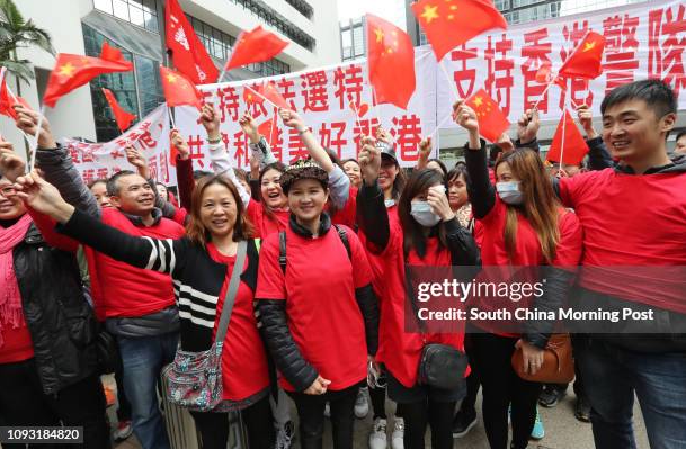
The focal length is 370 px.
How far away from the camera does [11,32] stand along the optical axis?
34.2 ft

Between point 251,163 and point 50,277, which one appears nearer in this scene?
point 50,277

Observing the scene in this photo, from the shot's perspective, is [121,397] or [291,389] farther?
[121,397]

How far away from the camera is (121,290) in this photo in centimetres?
219

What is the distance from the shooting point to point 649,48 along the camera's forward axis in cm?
356

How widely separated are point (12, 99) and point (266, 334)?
183cm

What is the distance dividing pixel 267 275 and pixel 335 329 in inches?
17.2

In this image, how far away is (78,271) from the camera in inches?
82.6

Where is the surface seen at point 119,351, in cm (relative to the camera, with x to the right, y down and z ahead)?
(-136, 78, 223)

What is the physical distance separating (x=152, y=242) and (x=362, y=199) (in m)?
1.03

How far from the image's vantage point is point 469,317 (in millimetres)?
2152

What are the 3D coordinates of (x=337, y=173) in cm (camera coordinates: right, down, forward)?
(-3, -30, 218)

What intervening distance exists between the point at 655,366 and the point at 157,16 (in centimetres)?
1960

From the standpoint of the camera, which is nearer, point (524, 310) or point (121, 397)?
point (524, 310)

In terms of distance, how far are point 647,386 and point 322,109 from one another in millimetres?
3900

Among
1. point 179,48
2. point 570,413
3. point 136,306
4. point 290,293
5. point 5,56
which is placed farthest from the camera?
point 5,56

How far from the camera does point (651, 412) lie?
1565 millimetres

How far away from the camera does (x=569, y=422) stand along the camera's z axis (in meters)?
2.68

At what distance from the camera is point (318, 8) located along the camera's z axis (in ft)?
105

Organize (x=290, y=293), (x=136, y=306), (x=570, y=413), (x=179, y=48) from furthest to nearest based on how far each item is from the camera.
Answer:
(x=179, y=48) > (x=570, y=413) > (x=136, y=306) > (x=290, y=293)

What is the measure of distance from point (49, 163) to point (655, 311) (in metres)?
2.78

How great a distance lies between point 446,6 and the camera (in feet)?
8.64

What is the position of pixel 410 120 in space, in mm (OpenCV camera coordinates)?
(776, -1189, 4197)
